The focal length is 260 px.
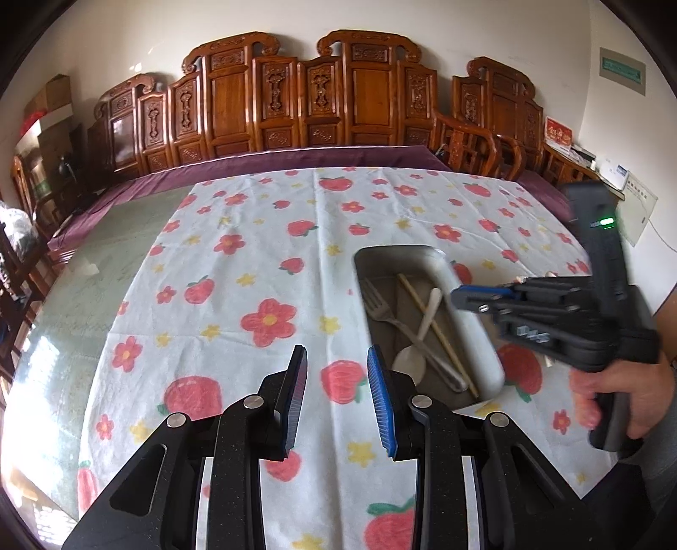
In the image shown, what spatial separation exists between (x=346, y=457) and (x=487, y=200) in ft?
2.067

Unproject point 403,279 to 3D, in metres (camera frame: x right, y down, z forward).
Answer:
(0.088, -0.011, 0.343)

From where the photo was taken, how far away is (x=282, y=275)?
358mm

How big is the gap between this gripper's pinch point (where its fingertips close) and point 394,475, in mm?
154

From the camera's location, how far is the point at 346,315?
1.024ft

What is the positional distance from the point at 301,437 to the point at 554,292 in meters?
0.255

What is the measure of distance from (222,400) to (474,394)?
265 millimetres

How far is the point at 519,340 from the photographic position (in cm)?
12.7

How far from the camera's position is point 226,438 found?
6.0 cm

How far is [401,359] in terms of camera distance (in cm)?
25.0

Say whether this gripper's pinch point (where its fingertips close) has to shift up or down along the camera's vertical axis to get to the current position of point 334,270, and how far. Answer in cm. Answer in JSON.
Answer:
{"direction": "up", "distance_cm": 5.8}

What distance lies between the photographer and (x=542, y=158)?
110.5 cm

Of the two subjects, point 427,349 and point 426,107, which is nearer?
point 427,349

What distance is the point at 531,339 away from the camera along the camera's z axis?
11.9 centimetres

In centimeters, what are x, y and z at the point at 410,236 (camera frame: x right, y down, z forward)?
(12.2, -8.8, 42.5)

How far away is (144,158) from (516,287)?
5.446 ft

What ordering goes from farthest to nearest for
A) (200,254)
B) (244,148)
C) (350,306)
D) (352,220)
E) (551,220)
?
(244,148) > (551,220) > (352,220) > (200,254) > (350,306)

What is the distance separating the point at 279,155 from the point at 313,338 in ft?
3.280

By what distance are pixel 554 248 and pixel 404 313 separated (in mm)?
435

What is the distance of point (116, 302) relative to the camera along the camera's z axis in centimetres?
31.6

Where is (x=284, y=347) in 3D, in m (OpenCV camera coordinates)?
(-0.059, 0.066, 0.280)

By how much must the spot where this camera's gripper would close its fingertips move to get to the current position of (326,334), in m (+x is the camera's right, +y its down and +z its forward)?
(-0.013, 0.018, 0.162)

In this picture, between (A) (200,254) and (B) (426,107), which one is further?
(B) (426,107)

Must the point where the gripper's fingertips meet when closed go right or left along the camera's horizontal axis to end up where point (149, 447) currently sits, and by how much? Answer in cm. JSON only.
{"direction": "left", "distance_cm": 5.5}

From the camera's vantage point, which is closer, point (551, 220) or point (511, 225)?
point (511, 225)

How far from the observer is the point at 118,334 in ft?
0.904

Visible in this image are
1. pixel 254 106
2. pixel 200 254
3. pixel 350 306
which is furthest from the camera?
pixel 254 106
